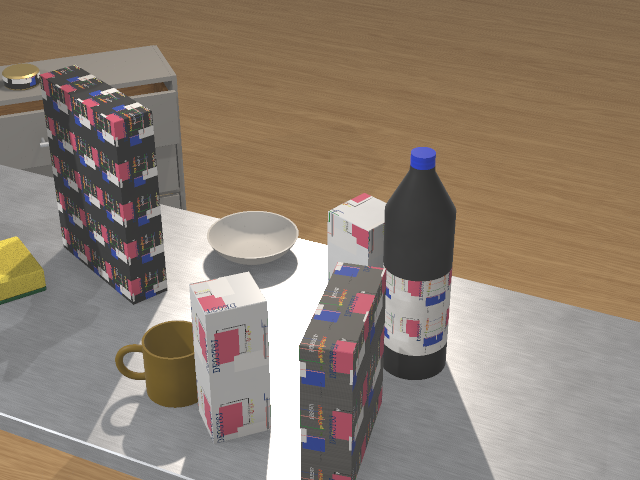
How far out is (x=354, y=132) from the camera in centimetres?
414.2

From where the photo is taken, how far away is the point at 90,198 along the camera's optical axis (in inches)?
63.34

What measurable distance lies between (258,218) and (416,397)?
46.7cm

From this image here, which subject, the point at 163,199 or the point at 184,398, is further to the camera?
the point at 163,199

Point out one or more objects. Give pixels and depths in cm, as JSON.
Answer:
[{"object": "box", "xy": [342, 373], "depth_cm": 120.5}, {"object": "bottle", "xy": [418, 271], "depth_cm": 138.3}]

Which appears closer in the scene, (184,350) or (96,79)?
(184,350)

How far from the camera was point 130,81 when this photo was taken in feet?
8.67

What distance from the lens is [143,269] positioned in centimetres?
160.3

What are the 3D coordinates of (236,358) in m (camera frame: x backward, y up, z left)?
(-1.314, -0.138, 0.097)

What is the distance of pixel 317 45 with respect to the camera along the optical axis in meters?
4.87

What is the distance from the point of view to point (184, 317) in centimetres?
159.3

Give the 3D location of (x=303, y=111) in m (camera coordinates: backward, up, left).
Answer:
(-4.298, 0.491, 0.063)

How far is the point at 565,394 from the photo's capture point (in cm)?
144.6

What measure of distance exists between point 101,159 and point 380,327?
0.47m

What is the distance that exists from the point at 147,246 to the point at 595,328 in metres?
0.64

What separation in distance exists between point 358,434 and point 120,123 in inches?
20.39

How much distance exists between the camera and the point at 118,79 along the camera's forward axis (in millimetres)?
2654

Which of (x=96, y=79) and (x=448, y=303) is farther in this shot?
(x=96, y=79)
